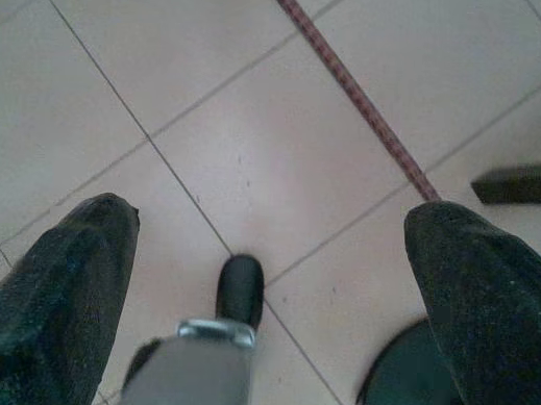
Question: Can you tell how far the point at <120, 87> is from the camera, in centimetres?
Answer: Approx. 64.5 centimetres.

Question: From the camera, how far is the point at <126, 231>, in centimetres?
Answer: Approx. 9.1 centimetres.

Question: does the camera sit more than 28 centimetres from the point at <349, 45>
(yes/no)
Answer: Yes.

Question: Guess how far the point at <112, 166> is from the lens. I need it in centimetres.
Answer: Approx. 64.2 centimetres.

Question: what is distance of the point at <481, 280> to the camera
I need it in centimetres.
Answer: Approx. 7.2 centimetres.

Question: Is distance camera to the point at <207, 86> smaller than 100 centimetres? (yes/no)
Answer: Yes.

